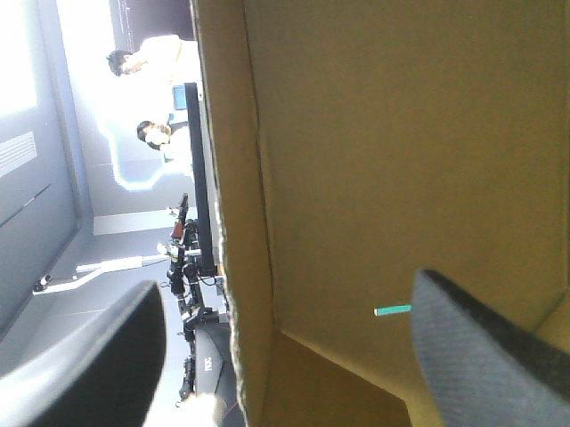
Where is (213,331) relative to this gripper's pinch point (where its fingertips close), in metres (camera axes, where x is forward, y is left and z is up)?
(1.647, 0.274, -0.529)

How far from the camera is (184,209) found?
6.936 feet

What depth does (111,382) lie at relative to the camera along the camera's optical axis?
0.087 metres

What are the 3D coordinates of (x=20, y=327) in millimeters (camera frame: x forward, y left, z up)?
(3875, 2268, -1189)

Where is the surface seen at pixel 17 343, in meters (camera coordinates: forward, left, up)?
(3.751, 2.225, -1.287)

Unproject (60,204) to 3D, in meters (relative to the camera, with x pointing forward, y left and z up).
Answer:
(4.780, 2.382, -0.136)

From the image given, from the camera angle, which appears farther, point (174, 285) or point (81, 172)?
point (81, 172)

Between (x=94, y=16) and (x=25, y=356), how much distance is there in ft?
10.953

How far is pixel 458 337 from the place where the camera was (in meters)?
0.092

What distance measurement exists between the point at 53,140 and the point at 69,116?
345mm

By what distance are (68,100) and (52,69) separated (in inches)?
13.64

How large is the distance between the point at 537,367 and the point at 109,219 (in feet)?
18.104

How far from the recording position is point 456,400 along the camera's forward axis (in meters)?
0.094

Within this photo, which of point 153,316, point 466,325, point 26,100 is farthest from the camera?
point 26,100

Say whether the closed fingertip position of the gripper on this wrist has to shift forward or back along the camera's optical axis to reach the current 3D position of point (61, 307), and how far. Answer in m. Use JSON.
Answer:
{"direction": "forward", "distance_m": 4.074}

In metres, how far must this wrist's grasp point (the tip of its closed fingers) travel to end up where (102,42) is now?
5.226

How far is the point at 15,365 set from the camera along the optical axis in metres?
3.570

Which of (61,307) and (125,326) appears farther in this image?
(61,307)

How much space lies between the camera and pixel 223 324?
1.872m

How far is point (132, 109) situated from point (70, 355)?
16.993 feet

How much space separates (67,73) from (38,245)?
1.813 metres

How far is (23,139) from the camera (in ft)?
13.457

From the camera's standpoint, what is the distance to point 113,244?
198.26 inches

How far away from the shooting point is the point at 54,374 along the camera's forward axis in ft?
0.242

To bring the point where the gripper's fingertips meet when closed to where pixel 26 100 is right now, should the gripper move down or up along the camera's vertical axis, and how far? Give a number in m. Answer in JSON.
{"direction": "up", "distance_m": 0.883}

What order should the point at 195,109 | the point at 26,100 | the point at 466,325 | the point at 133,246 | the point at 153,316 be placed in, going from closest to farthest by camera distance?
the point at 466,325, the point at 153,316, the point at 195,109, the point at 26,100, the point at 133,246

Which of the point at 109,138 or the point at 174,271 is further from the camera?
the point at 109,138
